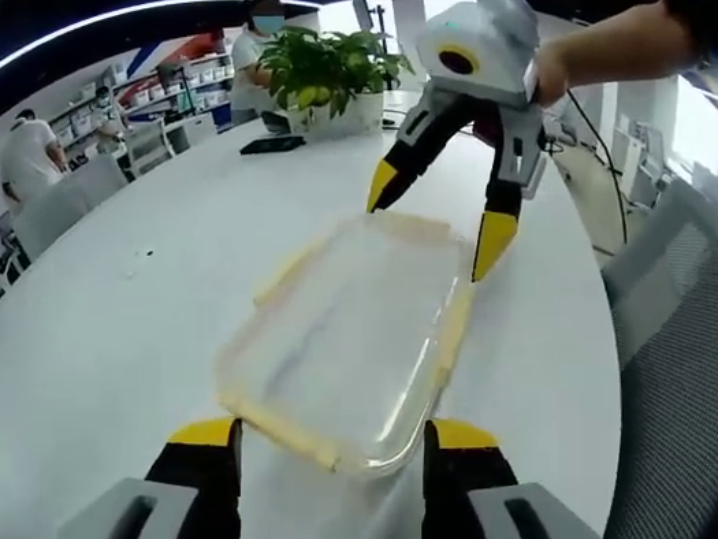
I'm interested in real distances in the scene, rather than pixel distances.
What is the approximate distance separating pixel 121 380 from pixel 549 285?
44.2 centimetres

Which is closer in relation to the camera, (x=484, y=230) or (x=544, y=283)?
(x=484, y=230)

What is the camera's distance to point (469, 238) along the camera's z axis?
32.3 centimetres

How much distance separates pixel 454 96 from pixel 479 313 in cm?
18.1

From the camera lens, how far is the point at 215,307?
25.9cm

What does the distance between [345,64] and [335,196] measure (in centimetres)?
40.7

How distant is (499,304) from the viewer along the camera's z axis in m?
0.25

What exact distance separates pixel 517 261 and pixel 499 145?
16.4 centimetres

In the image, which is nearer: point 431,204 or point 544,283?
point 544,283

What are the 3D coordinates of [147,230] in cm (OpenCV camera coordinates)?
(-37.1, -7.6, 40.9)

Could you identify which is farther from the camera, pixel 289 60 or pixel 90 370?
pixel 289 60

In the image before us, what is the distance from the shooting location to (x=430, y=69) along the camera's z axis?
163 millimetres

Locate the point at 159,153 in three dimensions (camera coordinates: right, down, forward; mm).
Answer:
(-2004, -1238, 2275)

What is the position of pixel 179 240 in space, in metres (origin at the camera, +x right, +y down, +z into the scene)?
(-0.262, -0.047, 0.366)

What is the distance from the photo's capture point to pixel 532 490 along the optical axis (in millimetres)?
49

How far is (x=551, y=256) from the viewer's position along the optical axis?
29.6cm

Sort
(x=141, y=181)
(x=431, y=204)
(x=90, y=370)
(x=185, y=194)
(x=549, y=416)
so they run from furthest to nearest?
(x=141, y=181)
(x=185, y=194)
(x=431, y=204)
(x=90, y=370)
(x=549, y=416)

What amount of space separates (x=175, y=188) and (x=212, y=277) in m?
0.42

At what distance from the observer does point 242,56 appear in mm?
1131

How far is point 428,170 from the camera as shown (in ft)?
1.60

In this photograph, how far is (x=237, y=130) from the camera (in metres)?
0.99

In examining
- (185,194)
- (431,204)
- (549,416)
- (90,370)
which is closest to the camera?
(549,416)

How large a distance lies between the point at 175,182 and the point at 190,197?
0.17 metres
